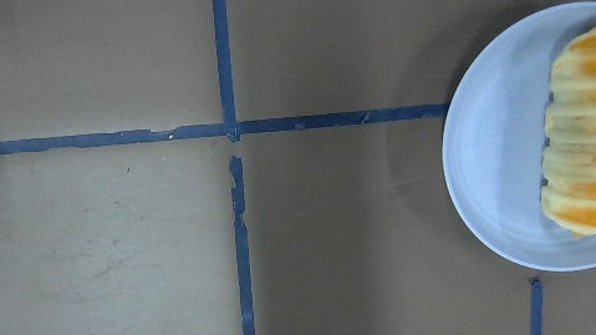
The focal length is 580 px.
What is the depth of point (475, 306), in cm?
49.2
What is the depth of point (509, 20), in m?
0.438
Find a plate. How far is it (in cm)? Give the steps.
Location: (494, 137)
Edge pixels: (533, 14), (533, 267)
Apparent span = 267 − 14 = 253 px
Physical span ≈ 19.7 cm
Depth = focal length × physical span / apparent span = 580 × 19.7 / 253 = 45.2 cm
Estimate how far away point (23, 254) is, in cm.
47.5
